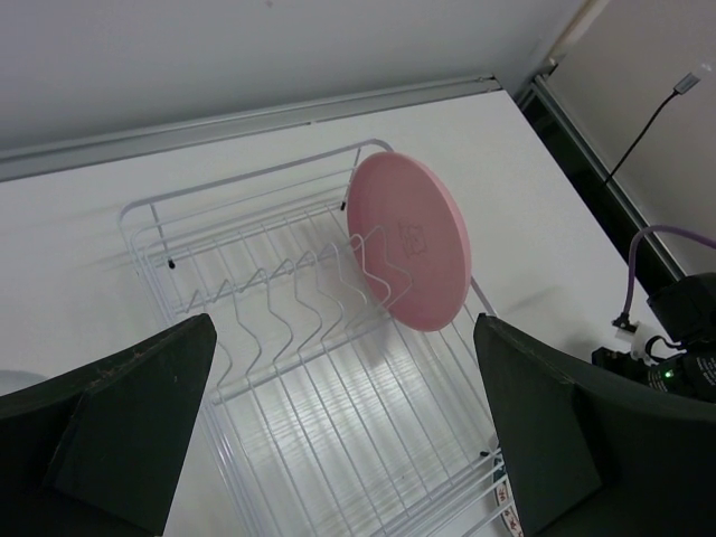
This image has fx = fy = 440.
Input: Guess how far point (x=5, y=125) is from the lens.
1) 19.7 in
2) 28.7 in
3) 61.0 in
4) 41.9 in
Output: 1
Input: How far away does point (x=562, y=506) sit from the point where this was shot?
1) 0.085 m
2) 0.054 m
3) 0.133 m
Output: 1
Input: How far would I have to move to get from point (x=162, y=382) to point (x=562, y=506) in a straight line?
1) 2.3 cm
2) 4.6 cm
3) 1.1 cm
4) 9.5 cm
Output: 4
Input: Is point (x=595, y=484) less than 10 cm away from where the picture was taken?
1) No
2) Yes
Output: 2
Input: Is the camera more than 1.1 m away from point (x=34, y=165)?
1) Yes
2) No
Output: 2
